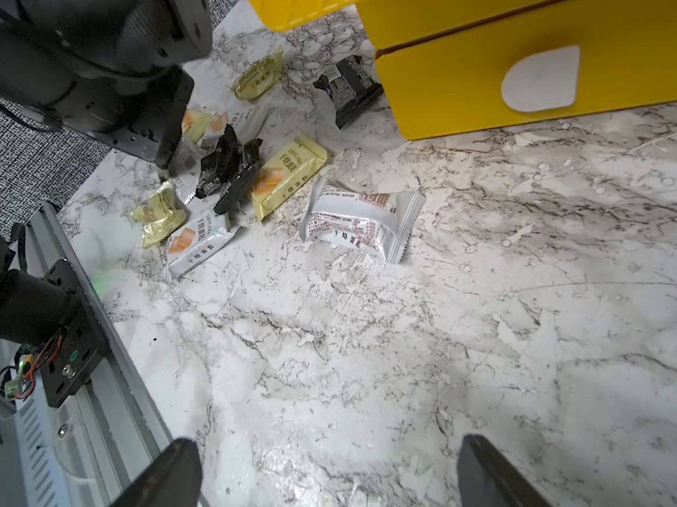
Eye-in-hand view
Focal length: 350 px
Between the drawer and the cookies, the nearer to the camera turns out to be the drawer.
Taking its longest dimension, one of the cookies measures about 8.0 centimetres.
